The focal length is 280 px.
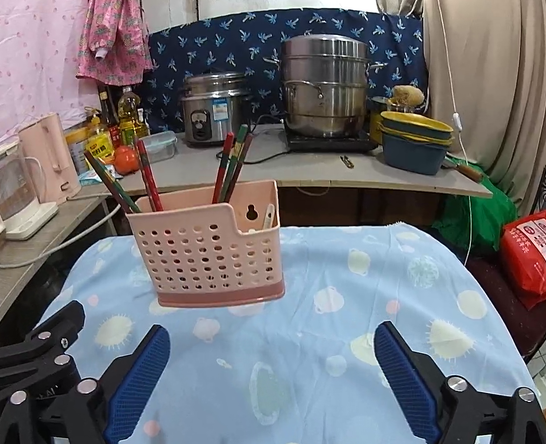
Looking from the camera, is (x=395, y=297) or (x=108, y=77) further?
(x=108, y=77)

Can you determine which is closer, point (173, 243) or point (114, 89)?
point (173, 243)

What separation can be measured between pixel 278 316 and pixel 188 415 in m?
0.17

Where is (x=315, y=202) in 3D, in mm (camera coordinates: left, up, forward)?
(-121, 57, 796)

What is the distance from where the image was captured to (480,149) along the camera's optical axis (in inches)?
36.57

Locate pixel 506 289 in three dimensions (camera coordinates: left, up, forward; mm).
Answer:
(-787, -197, 663)

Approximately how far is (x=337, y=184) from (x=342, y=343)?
1.416ft

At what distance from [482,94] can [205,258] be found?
1183 mm

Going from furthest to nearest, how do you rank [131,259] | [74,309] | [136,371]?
[131,259], [74,309], [136,371]

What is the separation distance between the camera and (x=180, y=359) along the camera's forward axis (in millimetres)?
285

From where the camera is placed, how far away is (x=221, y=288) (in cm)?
35.1

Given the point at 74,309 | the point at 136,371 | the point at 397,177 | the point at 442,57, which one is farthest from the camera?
the point at 442,57

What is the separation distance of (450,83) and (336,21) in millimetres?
507

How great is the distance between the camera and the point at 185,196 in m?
0.36

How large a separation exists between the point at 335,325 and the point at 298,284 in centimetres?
8.6

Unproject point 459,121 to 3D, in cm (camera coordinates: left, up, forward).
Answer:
(-59.7, 34.4, 71.1)

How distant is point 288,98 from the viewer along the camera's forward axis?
31.74 inches

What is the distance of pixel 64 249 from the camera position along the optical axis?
1.880 feet

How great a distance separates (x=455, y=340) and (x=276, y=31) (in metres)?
1.16

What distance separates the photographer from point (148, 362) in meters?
0.08

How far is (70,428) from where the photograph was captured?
40mm

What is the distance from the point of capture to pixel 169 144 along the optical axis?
842 millimetres
